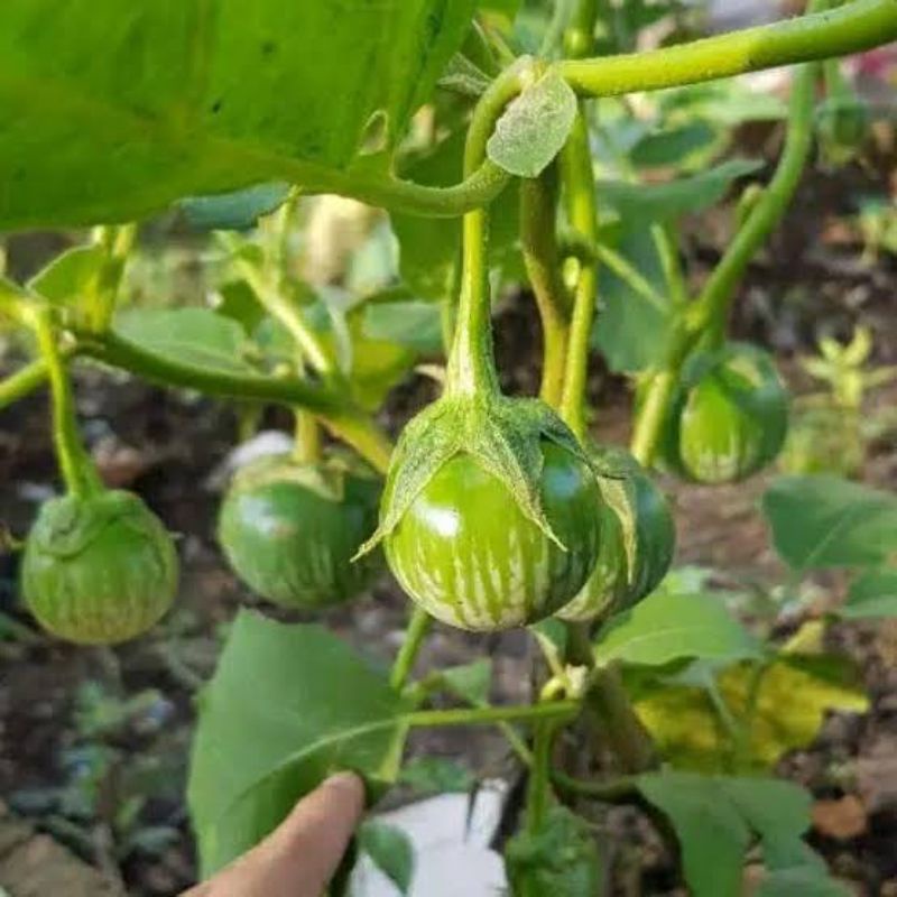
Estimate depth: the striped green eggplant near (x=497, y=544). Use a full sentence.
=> The striped green eggplant near (x=497, y=544) is at a depth of 0.579 m.
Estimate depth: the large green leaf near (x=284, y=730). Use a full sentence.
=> The large green leaf near (x=284, y=730) is at a depth of 0.780 m.
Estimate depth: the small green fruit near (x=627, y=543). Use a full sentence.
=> The small green fruit near (x=627, y=543) is at a depth of 0.661 m.
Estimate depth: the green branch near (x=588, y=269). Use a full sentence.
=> The green branch near (x=588, y=269) is at a depth of 0.671 m.
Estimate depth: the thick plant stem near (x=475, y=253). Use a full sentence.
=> The thick plant stem near (x=475, y=253) is at a depth of 0.569 m.
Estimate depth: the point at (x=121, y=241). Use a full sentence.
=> The point at (x=121, y=241) is at a depth of 0.726 m.
